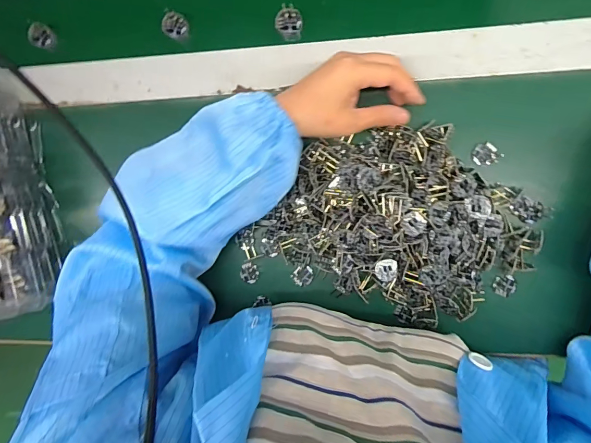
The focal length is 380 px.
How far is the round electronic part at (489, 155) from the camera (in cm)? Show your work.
Edge pixels: (470, 154), (504, 154)
Actual size ≈ 3.5 cm
Apparent size = 504 − 470 = 34 px
Distance from the camera = focal length × actual size / apparent size = 380 × 3.5 / 34 = 39.1 cm
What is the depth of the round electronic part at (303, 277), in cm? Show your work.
Edge pixels: (290, 276), (313, 276)
Actual size ≈ 2.7 cm
Apparent size = 313 − 290 = 23 px
Distance from the camera = focal length × actual size / apparent size = 380 × 2.7 / 23 = 44.6 cm
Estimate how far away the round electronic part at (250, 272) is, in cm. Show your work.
Edge pixels: (250, 261), (250, 284)
Actual size ≈ 2.7 cm
Apparent size = 284 − 261 = 23 px
Distance from the camera = focal length × actual size / apparent size = 380 × 2.7 / 23 = 44.6 cm
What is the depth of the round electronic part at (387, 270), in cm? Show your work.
Edge pixels: (386, 258), (386, 283)
Actual size ≈ 2.6 cm
Apparent size = 283 − 258 = 25 px
Distance from the camera = focal length × actual size / apparent size = 380 × 2.6 / 25 = 39.5 cm
